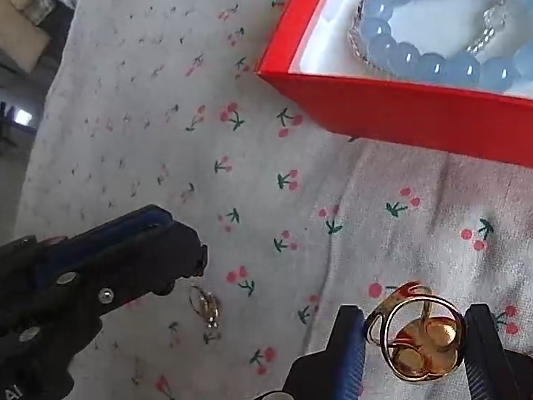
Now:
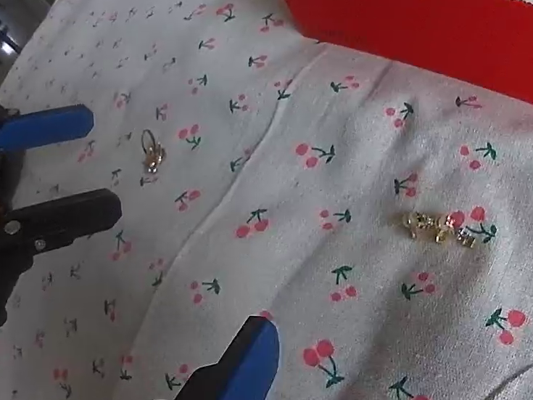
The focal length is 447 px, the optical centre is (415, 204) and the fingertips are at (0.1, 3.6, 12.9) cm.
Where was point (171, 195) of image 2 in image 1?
[243, 354]
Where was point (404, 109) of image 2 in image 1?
[482, 228]
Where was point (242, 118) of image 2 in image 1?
[294, 259]
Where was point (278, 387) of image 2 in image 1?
out of view
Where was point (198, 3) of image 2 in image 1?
[196, 105]
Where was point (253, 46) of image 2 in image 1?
[277, 158]
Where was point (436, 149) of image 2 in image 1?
[531, 274]
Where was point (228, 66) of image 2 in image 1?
[257, 191]
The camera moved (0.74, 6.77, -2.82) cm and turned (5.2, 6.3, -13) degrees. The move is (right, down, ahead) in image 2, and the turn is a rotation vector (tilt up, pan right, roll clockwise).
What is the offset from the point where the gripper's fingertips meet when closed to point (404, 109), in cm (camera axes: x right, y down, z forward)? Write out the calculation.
Same point in image 1: (482, 228)
Lens distortion: small
With the camera's turn undone = (482, 228) rotated by (-5.2, -6.3, 13) degrees = (421, 277)
Disparity in y = 277 - 109 = 168 px
Pixels from centre = 277 - 204 = 73 px
Depth = (focal length · move down - pixels from centre · move ahead) / disparity = (447 · 6.77 - 73 · (-2.82)) / 168 = (3026.19 - (-205.86)) / 168 = 3232.05 / 168 = 19.2 cm
Right of the camera = (x - centre x) · depth / focal length = (404 - 415) · 19.2 / 447 = -0.5 cm
Down from the camera = (y - centre y) · depth / focal length = (109 - 204) · 19.2 / 447 = -4.1 cm
Offset = (right, down, depth) - fingertips = (-0.5, -4.1, 19.2) - (0.1, 3.6, 12.9) = (-0.6, -7.7, 6.3) cm
Would the fingertips close on that exact spot? no
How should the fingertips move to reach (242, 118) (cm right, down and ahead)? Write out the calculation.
Same point in image 1: (294, 259)
Lens distortion: significant, but it mostly cancels in the depth
With the camera's turn undone = (294, 259) rotated by (-5.2, -6.3, 13) degrees = (223, 267)
Disparity in y = 267 - 118 = 149 px
Pixels from centre = 267 - 204 = 63 px
Depth = (focal length · move down - pixels from centre · move ahead) / disparity = (447 · 6.77 - 63 · (-2.82)) / 149 = (3026.19 - (-177.66)) / 149 = 3203.85 / 149 = 21.5 cm
Right of the camera ≈ -8.9 cm
Down from the camera ≈ -4.4 cm
Offset = (right, down, depth) - fingertips = (-8.9, -4.4, 21.5) - (0.1, 3.6, 12.9) = (-9.0, -8.0, 8.6) cm
Would the fingertips close on that exact spot? no
